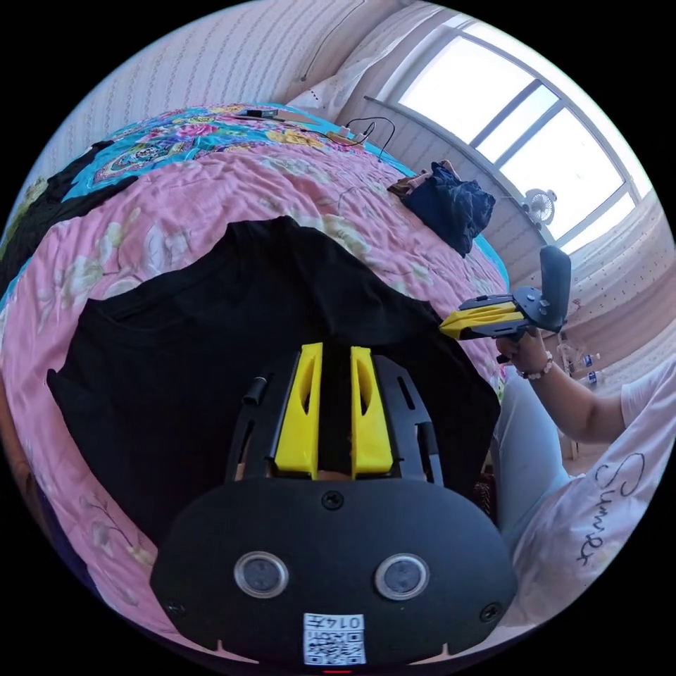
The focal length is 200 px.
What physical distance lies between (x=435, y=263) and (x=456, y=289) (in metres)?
0.069

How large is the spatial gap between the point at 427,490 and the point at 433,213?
23.45 inches

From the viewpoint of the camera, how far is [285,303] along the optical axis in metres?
0.192

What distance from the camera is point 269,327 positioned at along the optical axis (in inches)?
6.92

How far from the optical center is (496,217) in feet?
3.070

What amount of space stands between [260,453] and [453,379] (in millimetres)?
276

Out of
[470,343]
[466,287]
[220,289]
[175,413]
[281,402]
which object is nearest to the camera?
[281,402]

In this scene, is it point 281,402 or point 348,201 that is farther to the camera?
point 348,201

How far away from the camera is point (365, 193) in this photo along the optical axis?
1.205 feet

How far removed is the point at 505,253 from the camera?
1.042 m

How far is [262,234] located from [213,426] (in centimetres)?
20.7

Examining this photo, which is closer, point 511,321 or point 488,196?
point 511,321

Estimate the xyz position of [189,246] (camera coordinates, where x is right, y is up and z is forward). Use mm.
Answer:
(-173, 113, 169)

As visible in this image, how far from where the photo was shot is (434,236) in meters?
0.438

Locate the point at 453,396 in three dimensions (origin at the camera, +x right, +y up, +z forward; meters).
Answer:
(0.158, -0.071, 0.247)

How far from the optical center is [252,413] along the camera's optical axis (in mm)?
76

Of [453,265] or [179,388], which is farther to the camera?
[453,265]

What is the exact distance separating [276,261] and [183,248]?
0.113 metres

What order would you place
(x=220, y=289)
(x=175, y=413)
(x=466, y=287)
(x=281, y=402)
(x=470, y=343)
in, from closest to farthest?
(x=281, y=402) < (x=175, y=413) < (x=220, y=289) < (x=470, y=343) < (x=466, y=287)

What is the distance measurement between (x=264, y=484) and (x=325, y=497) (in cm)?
1.9

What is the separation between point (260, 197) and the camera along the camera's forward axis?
0.234m

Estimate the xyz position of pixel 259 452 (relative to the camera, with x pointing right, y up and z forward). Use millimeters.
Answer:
(-29, -38, 62)

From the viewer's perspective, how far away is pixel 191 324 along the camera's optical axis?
141 mm
